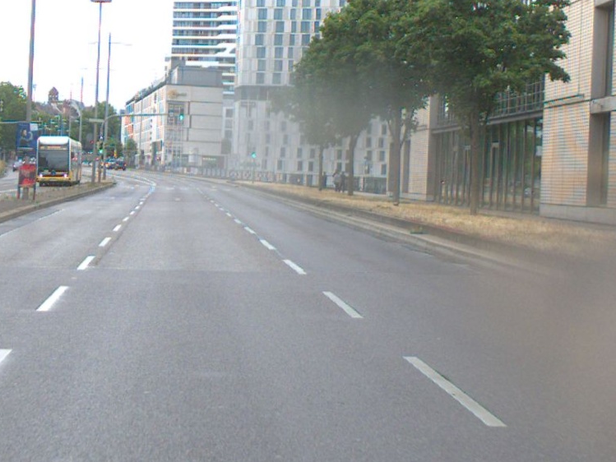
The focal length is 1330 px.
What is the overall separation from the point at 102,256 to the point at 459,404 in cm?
1448

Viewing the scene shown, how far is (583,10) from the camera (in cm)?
4963

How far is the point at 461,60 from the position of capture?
43.5 m

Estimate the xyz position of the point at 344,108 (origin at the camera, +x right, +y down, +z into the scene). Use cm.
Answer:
(198, -639, 7294)

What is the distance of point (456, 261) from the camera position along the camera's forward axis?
23464 mm

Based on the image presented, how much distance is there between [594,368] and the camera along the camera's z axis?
10.9m

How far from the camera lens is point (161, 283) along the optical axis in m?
17.8

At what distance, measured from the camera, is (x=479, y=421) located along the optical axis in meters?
8.41

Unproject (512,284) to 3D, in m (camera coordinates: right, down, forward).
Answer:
(2.85, 0.71, 18.96)

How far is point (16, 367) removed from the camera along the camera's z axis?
9991 mm

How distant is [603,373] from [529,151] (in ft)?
162

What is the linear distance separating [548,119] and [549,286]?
118 feet

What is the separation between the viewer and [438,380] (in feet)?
32.6

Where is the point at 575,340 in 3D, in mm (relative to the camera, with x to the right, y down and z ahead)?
(2473, 964, 12703)

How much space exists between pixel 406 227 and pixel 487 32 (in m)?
12.2

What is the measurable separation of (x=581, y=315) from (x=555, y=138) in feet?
125

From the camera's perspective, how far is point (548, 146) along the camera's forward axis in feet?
177
